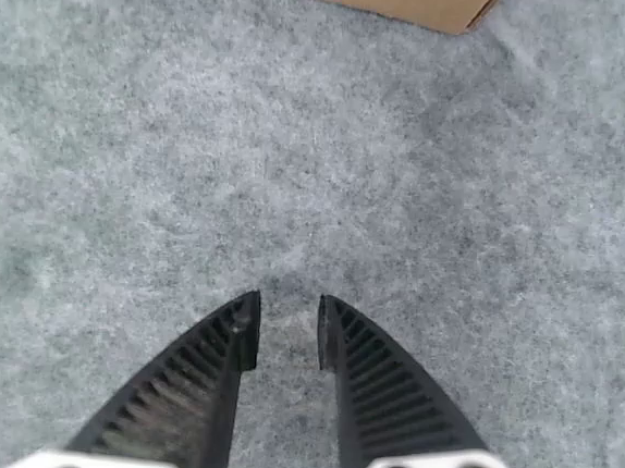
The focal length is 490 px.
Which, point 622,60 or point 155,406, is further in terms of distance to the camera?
point 622,60

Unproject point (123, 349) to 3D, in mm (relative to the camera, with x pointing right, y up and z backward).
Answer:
(-50, -31, -132)

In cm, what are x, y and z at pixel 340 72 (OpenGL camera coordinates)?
(0.9, 5.1, -15.3)

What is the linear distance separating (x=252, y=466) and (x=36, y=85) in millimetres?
121

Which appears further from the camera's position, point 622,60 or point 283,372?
point 622,60

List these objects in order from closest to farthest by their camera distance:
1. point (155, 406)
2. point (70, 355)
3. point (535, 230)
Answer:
point (155, 406) → point (70, 355) → point (535, 230)

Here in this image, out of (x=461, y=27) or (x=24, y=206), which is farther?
(x=461, y=27)

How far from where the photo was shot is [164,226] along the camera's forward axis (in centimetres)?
13.8

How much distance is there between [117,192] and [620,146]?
0.528ft

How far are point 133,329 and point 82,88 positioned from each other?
70mm

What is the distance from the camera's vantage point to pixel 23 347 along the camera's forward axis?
0.129 metres

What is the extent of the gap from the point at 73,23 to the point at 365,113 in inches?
3.52

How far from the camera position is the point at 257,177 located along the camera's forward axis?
14.4cm

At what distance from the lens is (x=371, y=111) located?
0.153 metres

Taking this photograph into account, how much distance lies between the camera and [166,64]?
0.478 feet

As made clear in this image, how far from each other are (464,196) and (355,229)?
0.120 ft

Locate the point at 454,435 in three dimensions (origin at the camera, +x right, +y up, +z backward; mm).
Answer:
(25, -35, -86)

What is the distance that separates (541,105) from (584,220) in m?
0.040

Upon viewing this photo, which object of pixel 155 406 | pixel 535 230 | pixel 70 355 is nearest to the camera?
pixel 155 406

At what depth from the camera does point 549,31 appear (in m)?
0.166

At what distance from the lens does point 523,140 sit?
0.521ft

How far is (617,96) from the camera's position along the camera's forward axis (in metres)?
0.167

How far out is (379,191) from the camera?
14.9cm
